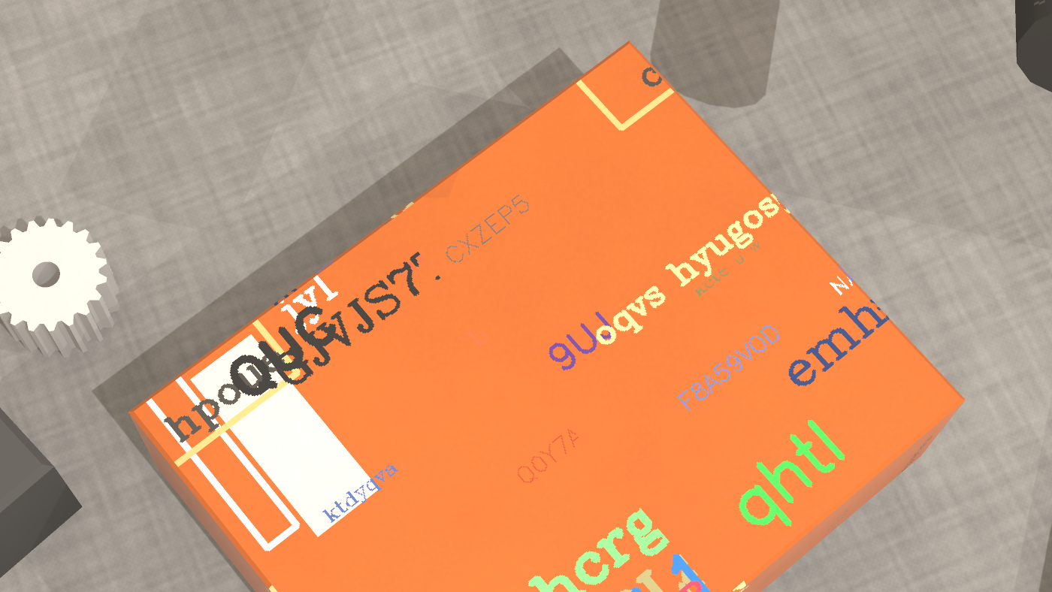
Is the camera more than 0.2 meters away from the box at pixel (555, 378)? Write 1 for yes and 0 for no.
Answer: 1
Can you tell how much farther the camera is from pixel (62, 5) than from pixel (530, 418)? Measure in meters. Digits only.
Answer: 0.070
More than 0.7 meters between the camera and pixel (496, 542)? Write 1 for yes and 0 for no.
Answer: 0
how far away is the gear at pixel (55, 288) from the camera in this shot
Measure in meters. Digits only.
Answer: 0.393
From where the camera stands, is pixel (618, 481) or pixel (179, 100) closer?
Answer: pixel (618, 481)
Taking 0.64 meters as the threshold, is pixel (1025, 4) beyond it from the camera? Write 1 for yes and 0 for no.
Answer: 0
